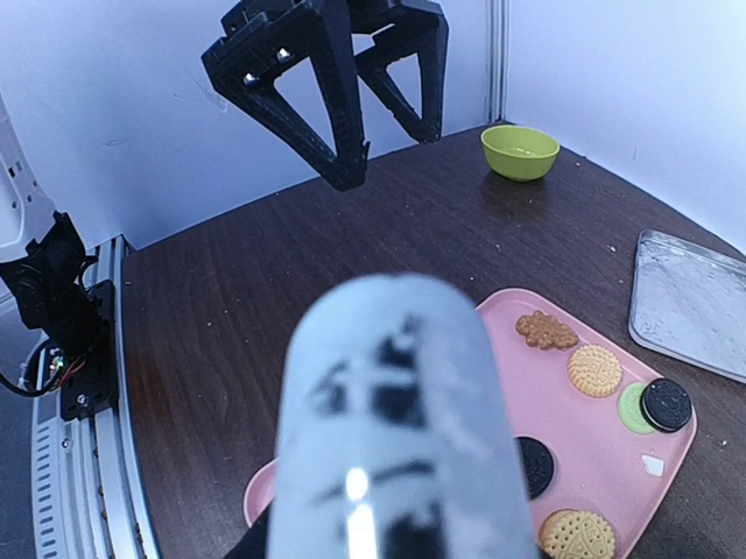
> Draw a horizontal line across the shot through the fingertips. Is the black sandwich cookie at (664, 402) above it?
yes
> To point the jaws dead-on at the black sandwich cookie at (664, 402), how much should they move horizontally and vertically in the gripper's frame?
right 21.7 cm and down 9.6 cm
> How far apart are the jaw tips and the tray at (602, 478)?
roughly 22.4 cm
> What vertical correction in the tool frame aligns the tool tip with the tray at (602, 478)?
down 13.5 cm
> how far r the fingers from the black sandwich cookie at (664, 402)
roughly 26.5 cm
